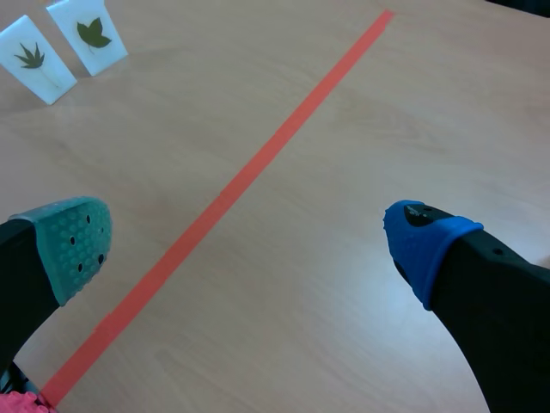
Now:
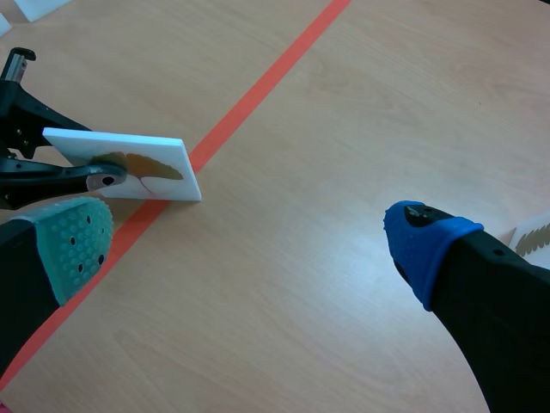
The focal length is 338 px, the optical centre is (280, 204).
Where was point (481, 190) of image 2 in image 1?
[515, 216]
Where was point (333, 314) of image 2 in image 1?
[363, 340]
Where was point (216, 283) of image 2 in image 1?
[250, 308]
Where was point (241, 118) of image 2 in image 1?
[273, 152]
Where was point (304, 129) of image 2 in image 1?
[333, 160]
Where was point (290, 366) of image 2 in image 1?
[321, 391]
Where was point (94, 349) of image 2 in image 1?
[139, 368]
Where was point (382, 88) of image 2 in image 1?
[409, 118]
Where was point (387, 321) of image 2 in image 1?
[419, 349]
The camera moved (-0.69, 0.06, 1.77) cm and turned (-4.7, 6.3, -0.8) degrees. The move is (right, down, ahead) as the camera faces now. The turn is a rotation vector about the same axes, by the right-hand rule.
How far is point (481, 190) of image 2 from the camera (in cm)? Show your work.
Match in image 1: (515, 216)
Lens distortion: small
With the camera's turn undone = (515, 216) rotated by (4.7, -6.3, 0.8) degrees = (464, 191)
Disparity in x = 464 - 481 = -17 px
Pixels from centre = 464 - 280 = 184 px
Depth = (focal length · move right - pixels from centre · move ahead) / disparity = (338 · (-0.69) - 184 · 1.77) / (-17) = (-233.22 - 325.68) / (-17) = -558.9 / (-17) = 32.9 cm
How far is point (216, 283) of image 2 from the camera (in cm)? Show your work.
Match in image 1: (250, 308)
Lens distortion: small
With the camera's turn undone = (250, 308) rotated by (4.7, -6.3, 0.8) degrees = (212, 279)
Disparity in x = 212 - 216 = -4 px, too small to triangulate
Estimated depth ≈ 28.8 cm
